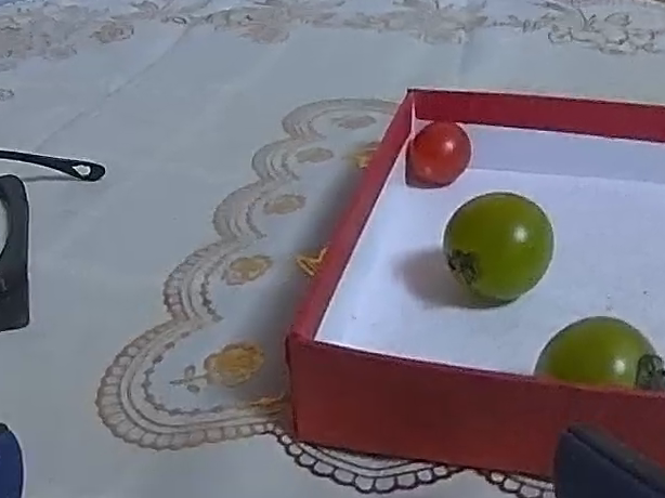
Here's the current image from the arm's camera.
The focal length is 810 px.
(1) Quick check: is the dark green fruit located at column 496, row 236 narrow enough for fingers that open to 0.058 metres? Return a boolean.
Solution: True
(2) Right or left: which way would the dark green fruit located at column 496, row 236 need to move to be horizontally centred in the frame?
Solution: Left
(3) How far should the dark green fruit located at column 496, row 236 move left/right, up/down and forward/back, in the camera's frame, to reach where the red cherry tomato located at column 442, row 143 is?
Solution: Left: 0.001 metres, up: 0.038 metres and forward: 0.083 metres
